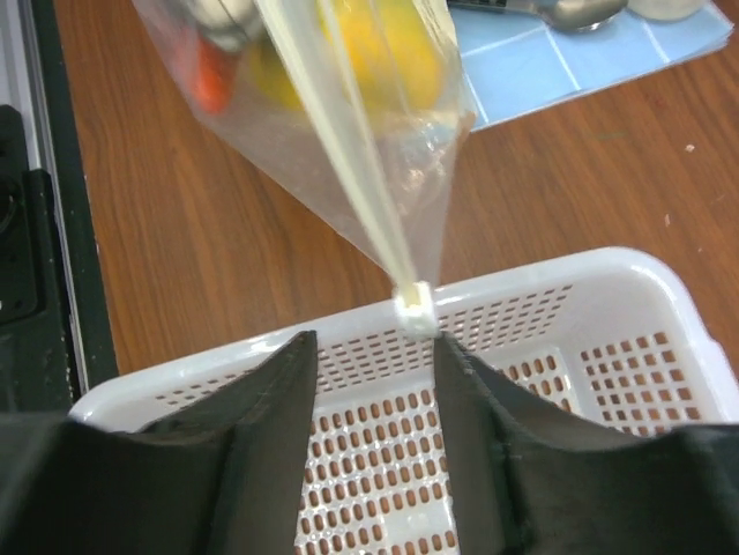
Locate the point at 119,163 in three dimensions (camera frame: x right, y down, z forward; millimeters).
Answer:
(-229, -107, 397)

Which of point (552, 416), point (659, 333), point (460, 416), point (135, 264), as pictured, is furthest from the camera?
point (135, 264)

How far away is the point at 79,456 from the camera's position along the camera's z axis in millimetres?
38

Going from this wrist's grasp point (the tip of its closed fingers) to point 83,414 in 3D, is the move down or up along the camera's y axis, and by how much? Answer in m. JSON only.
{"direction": "down", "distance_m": 0.051}

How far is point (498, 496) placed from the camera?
7.5 centimetres

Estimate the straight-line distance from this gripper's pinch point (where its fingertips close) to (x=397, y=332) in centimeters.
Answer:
10.1

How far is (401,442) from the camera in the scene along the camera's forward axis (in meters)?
0.324

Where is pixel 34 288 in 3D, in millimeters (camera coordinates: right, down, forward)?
(-279, 3, 363)

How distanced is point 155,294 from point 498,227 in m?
0.281

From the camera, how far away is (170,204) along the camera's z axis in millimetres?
384

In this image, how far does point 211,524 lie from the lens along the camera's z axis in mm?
64

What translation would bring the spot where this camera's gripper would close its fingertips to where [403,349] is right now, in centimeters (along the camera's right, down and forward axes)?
(1.7, 2.2, 13.3)

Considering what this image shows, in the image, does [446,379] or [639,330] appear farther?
[639,330]

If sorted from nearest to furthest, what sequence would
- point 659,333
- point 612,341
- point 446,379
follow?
point 446,379
point 659,333
point 612,341

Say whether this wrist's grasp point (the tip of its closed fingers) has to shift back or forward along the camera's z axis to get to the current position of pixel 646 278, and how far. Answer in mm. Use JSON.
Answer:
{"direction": "forward", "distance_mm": 89}

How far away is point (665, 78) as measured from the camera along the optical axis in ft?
1.261

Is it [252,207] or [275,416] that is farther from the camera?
[252,207]

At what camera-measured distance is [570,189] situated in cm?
36.6

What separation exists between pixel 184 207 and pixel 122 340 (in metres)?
0.119

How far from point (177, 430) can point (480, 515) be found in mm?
58

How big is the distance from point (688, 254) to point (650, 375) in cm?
14.8

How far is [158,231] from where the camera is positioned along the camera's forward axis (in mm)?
379

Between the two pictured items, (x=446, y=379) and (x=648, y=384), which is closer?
(x=446, y=379)

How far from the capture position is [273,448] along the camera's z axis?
0.300ft

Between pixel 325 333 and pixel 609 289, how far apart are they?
0.161 m

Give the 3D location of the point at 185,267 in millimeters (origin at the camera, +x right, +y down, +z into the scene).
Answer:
(-158, -14, 370)

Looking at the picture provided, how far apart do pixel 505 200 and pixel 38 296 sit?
1.263 ft
